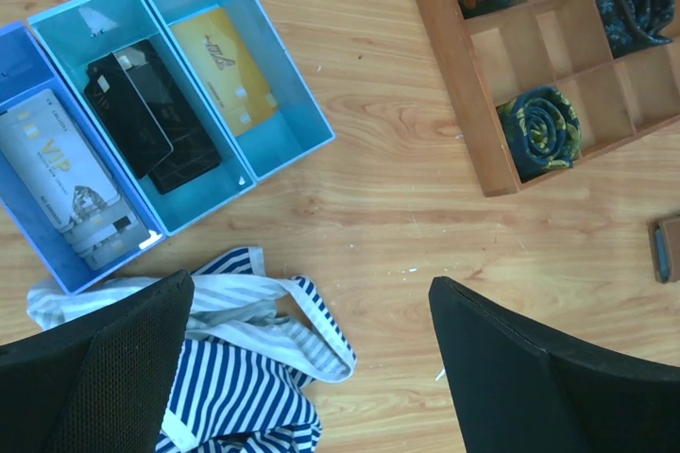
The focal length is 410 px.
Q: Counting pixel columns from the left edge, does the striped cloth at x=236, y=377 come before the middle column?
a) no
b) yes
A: b) yes
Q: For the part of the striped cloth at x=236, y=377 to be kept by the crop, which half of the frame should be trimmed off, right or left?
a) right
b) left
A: a) right
